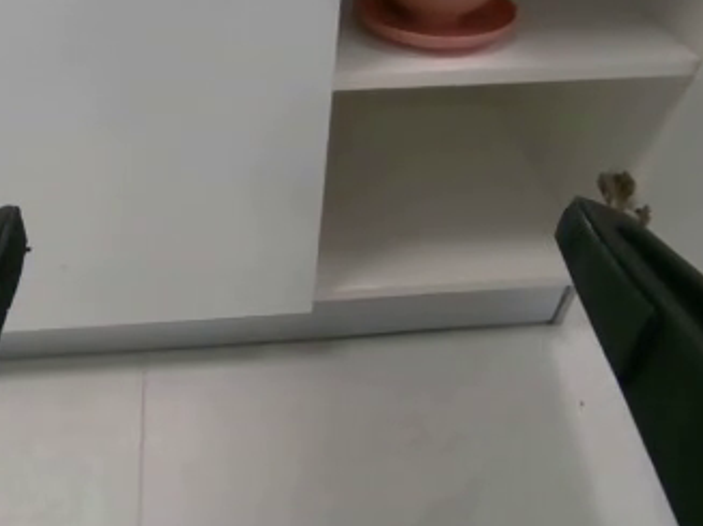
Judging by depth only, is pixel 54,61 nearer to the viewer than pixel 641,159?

Yes

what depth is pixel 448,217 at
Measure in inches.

37.5 inches, roughly.

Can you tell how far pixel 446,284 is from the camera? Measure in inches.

It's roughly 34.5 inches from the lens.

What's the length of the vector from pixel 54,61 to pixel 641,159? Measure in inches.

The distance is about 24.7 inches.

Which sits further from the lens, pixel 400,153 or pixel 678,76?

Looks like pixel 400,153.

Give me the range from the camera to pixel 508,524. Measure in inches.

About 30.6 inches.

